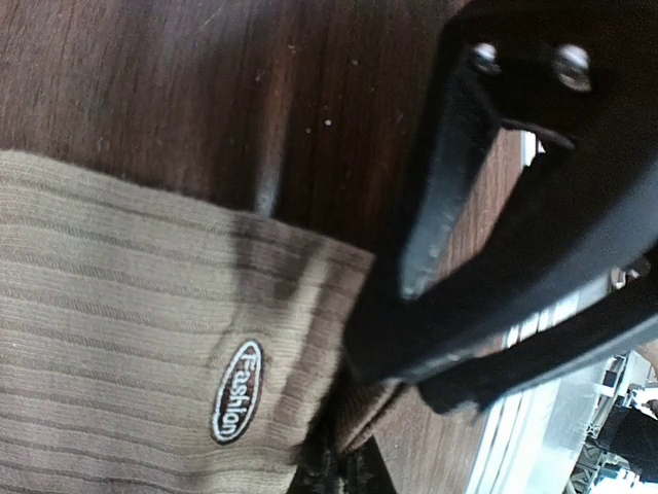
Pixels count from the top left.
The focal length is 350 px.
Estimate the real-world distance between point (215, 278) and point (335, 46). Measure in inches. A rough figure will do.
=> My estimate is 3 inches.
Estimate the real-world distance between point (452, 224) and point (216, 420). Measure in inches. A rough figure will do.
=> My estimate is 3 inches.
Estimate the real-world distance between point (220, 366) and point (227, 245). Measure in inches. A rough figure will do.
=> My estimate is 1 inch.
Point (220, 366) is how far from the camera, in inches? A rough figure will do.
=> About 3 inches.
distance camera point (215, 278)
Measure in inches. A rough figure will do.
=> About 3 inches.
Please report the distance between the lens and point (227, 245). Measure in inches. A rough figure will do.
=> Close to 3 inches.
